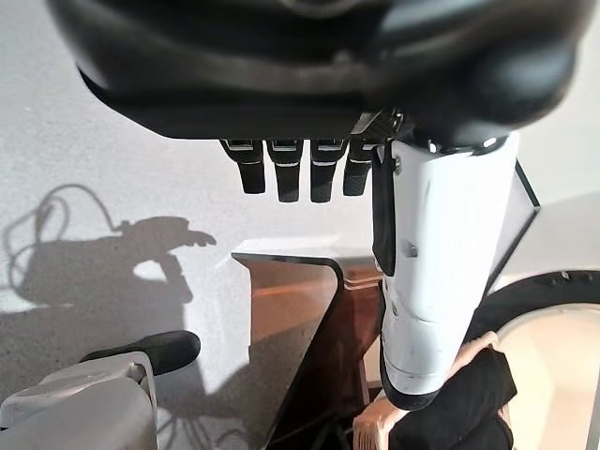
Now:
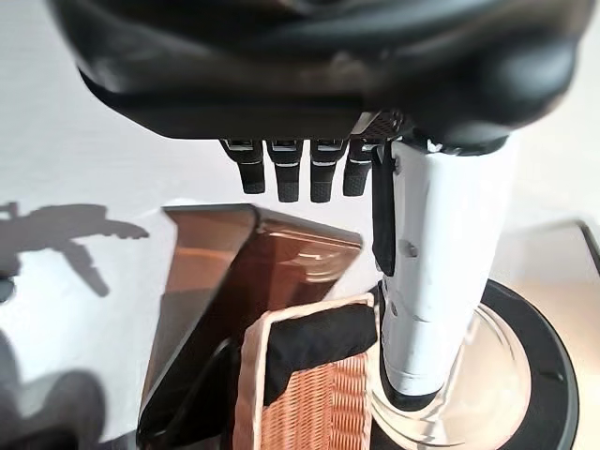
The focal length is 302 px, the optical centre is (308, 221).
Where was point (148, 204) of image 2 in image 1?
[219, 253]
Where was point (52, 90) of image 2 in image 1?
[111, 172]
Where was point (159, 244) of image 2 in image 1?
[237, 291]
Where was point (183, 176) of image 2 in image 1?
[246, 218]
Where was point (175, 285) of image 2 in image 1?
[261, 328]
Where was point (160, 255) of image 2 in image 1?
[241, 302]
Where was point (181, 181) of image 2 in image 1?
[245, 223]
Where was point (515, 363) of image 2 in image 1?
out of view
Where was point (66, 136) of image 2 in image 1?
[132, 211]
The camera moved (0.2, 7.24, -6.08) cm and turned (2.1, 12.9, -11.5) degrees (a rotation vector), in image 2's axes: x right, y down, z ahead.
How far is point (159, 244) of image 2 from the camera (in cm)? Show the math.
Match in image 1: (237, 291)
Lens distortion: small
Corrected for the turn = (237, 291) rotated by (-2.1, -12.9, 11.5) degrees = (144, 285)
Shift in y = 285 - 244 = 41 px
Pixels from centre = 285 - 221 = 64 px
Depth = (focal length * move down - pixels from centre * move ahead) / shift = (302 * 7.24 - 64 * (-6.08)) / 41 = (2186.48 - (-389.12)) / 41 = 2575.6 / 41 = 62.8 cm
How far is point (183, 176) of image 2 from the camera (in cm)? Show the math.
Match in image 1: (246, 218)
Lens distortion: small
Corrected for the turn = (246, 218) rotated by (-2.1, -12.9, 11.5) degrees = (172, 209)
Shift in y = 209 - 176 = 33 px
Pixels from centre = 209 - 221 = -12 px
Depth = (focal length * move down - pixels from centre * move ahead) / shift = (302 * 7.24 - (-12) * (-6.08)) / 33 = (2186.48 - 72.96) / 33 = 2113.52 / 33 = 64.0 cm
